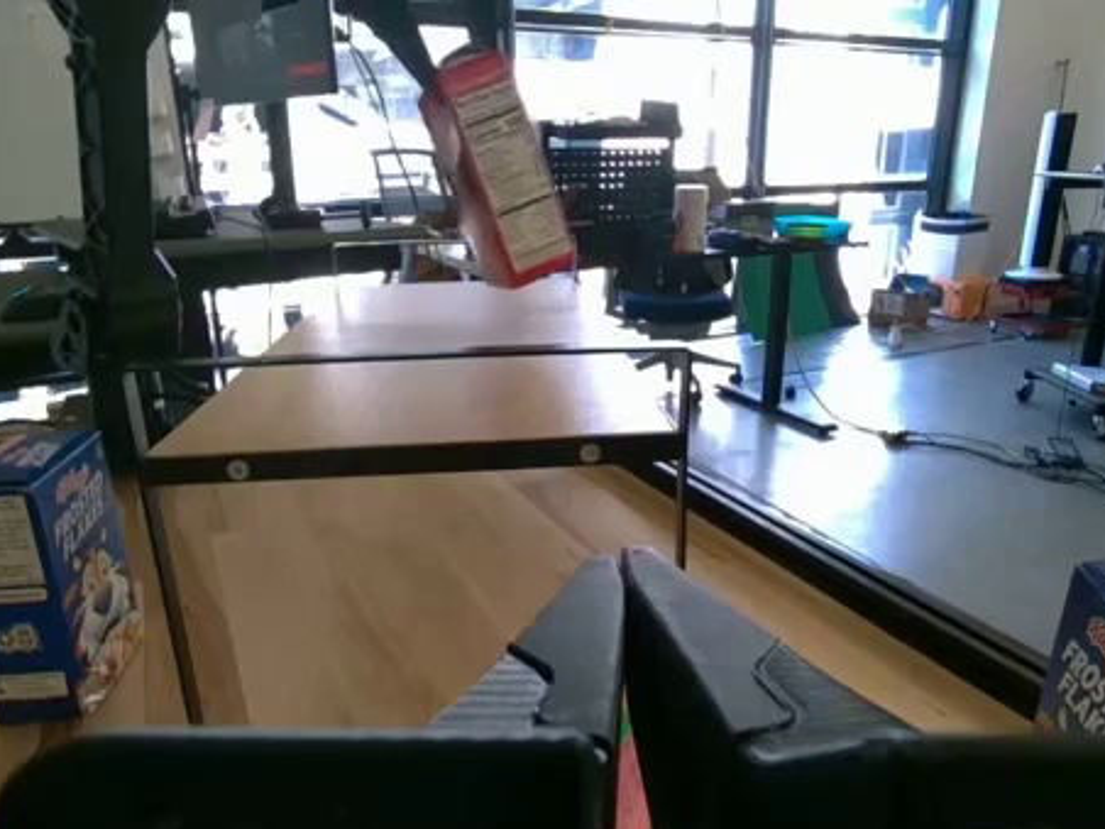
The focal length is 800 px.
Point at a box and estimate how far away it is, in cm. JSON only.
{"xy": [28, 517], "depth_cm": 33.3}
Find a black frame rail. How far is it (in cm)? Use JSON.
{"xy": [587, 451], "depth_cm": 29.2}
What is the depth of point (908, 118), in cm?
451.6
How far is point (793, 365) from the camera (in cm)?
376.3
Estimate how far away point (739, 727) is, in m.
0.06
